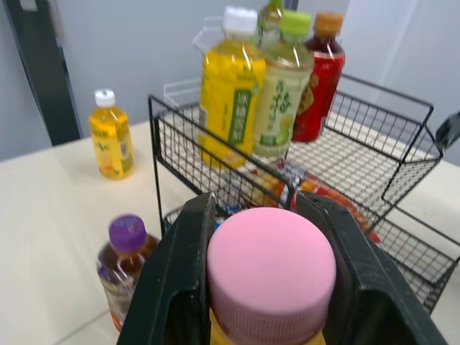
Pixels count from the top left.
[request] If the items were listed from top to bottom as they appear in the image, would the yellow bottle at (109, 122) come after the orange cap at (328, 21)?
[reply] yes
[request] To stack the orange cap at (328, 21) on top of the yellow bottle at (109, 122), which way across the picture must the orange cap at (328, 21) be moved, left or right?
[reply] left
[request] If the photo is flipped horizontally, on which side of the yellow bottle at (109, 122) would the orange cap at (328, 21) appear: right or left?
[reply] left
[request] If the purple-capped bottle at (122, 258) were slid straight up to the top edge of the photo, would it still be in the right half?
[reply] no
